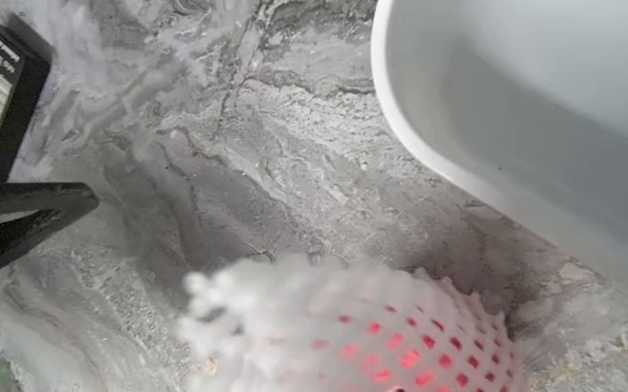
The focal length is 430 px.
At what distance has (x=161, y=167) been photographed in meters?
0.27

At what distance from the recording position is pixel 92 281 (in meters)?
0.28

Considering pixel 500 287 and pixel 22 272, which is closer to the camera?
pixel 500 287

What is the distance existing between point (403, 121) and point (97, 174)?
0.726ft

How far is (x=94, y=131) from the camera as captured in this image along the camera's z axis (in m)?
0.30

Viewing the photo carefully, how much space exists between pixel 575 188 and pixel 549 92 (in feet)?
0.13

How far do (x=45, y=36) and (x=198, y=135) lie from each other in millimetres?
158

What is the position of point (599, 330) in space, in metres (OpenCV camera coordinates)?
(0.119, 0.053, 0.175)

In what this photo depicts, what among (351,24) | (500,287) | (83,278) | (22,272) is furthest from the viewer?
(22,272)

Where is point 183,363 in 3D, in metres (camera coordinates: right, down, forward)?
(-0.079, 0.096, 0.251)

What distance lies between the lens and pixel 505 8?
0.658 feet

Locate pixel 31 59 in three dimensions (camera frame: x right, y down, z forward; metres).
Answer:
(-0.199, -0.088, 0.312)

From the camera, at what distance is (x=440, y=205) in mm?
205

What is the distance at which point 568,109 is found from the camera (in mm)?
187

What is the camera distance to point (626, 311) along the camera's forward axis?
0.17m

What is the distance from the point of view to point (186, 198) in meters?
0.26

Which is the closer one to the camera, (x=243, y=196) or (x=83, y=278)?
(x=243, y=196)

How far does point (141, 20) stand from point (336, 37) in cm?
13.7

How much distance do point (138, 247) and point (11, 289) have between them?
5.06 inches

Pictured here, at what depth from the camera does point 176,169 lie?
267 mm

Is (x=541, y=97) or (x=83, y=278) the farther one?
(x=83, y=278)

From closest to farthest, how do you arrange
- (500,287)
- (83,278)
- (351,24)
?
(500,287) < (351,24) < (83,278)
